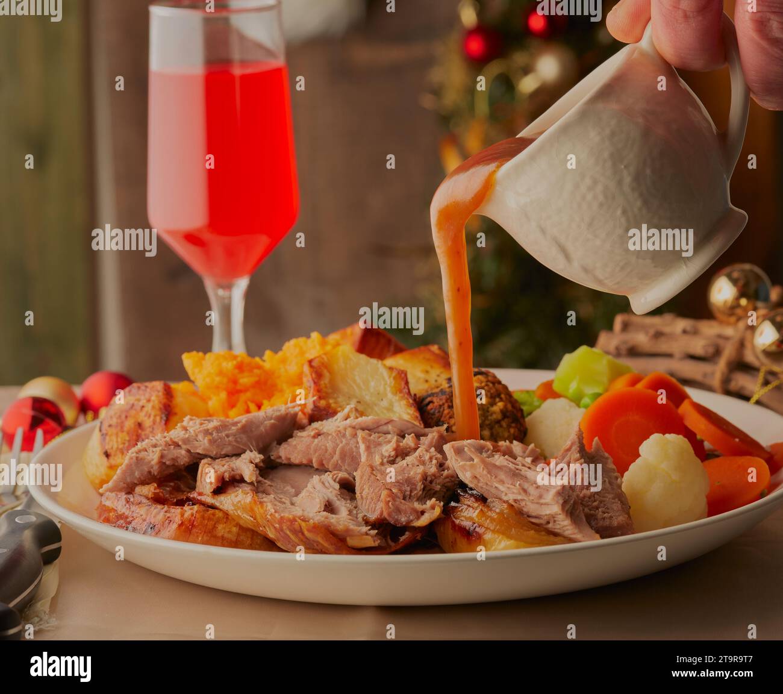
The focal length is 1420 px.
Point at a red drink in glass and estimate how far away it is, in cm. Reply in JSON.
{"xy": [221, 164], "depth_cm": 64.1}
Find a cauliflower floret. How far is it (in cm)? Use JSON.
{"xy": [665, 484], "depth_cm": 48.5}
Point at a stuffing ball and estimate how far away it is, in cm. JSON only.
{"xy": [489, 411], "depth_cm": 55.4}
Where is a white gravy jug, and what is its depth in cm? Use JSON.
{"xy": [627, 178], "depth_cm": 44.4}
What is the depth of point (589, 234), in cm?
45.3
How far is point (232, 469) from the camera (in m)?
0.484
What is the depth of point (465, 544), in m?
0.457
